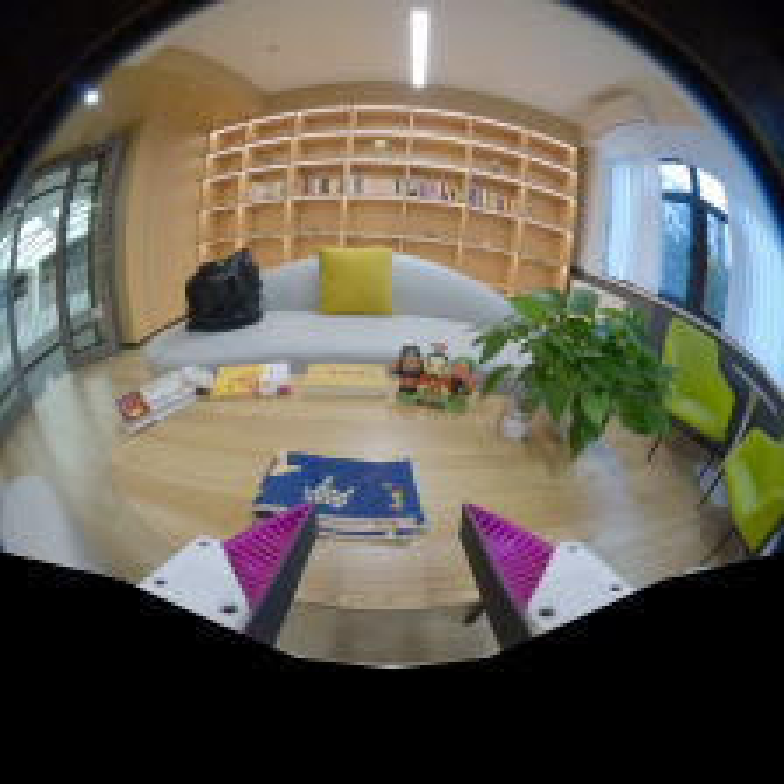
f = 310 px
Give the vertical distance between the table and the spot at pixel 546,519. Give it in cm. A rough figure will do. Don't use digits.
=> Zero centimetres
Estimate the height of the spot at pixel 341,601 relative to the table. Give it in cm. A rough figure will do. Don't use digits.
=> Zero centimetres
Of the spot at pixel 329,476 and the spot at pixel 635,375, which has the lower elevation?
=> The spot at pixel 329,476
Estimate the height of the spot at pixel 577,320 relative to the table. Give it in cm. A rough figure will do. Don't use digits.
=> Twenty-eight centimetres
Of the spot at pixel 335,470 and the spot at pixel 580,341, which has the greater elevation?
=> The spot at pixel 580,341
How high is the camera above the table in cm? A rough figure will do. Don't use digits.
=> Thirty-eight centimetres
